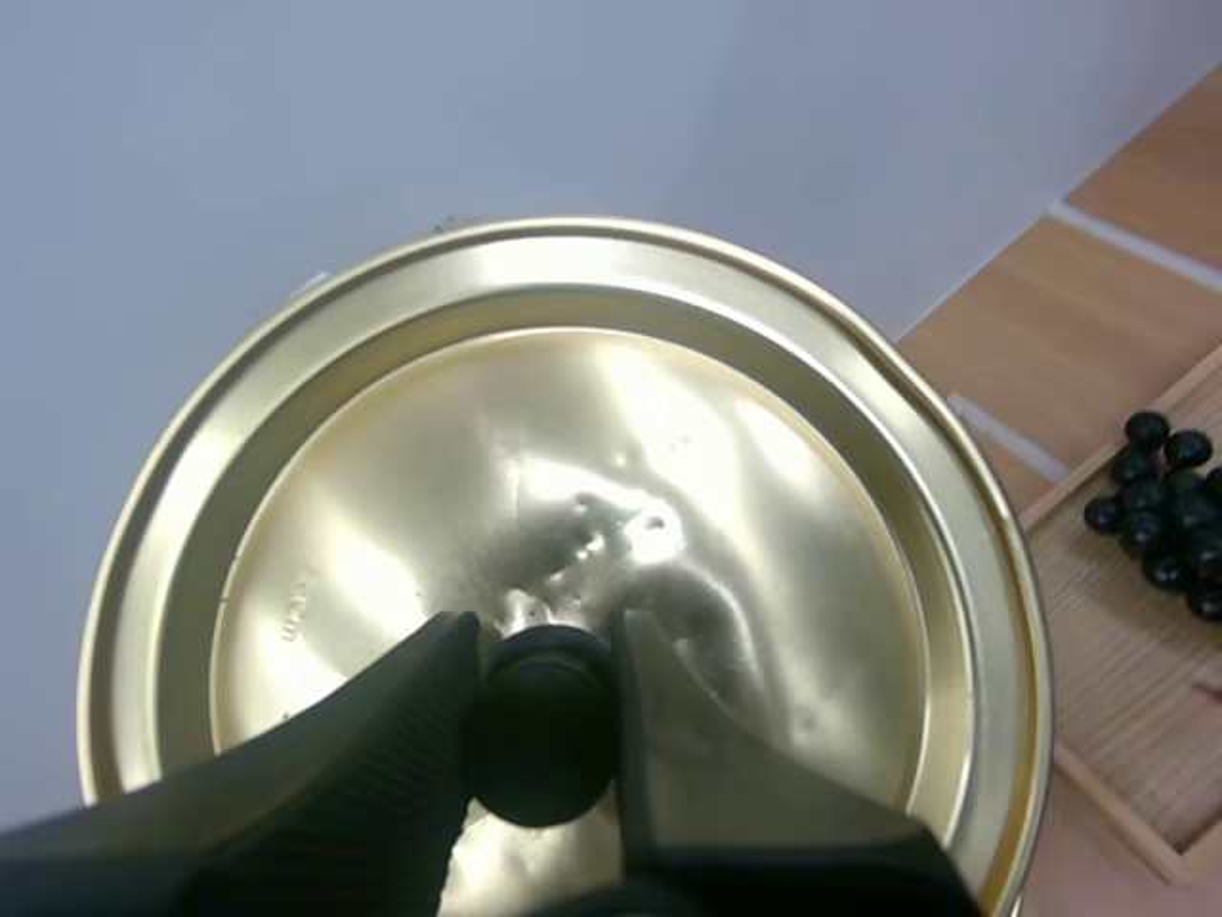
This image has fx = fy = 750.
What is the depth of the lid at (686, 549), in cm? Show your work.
True span: about 16.8 cm
Opposite edges: (140, 480), (1036, 594)
Span in the image = sqrt((1036 - 140)^2 + (594 - 480)^2) = 903 px
Distance from the camera = focal length * true span / span in the image = 750 * 16.8 / 903 = 14.0 cm
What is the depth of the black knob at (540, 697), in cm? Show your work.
True span: about 3.0 cm
Opposite edges: (540, 627), (540, 826)
Span in the image = 826 - 627 = 199 px
Distance from the camera = focal length * true span / span in the image = 750 * 3.0 / 199 = 11.3 cm
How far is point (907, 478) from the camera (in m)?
0.14
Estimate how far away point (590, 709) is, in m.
0.11
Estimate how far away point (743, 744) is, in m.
0.08
